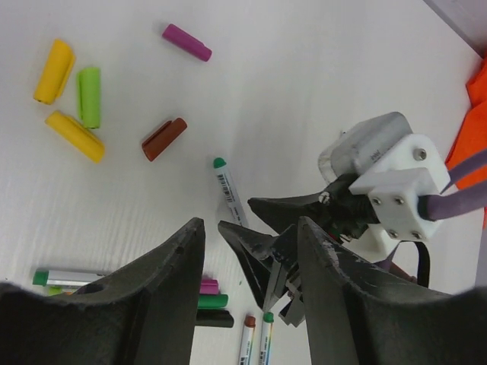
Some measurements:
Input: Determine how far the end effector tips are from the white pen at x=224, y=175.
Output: 14.3 cm.
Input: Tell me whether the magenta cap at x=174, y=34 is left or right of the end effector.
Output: Left.
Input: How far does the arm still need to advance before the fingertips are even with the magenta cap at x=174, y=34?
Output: 17.3 cm.
